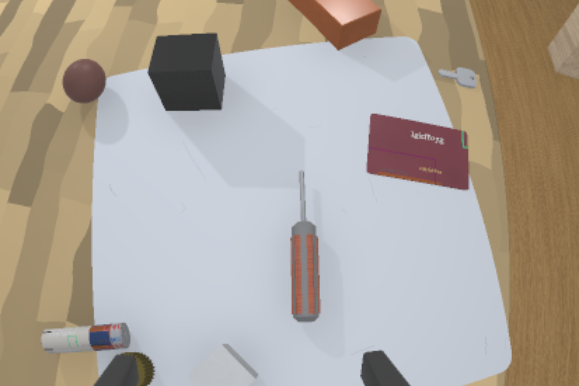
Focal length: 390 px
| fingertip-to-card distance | 237 millimeters |
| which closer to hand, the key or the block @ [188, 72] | the block |
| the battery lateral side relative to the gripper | left |
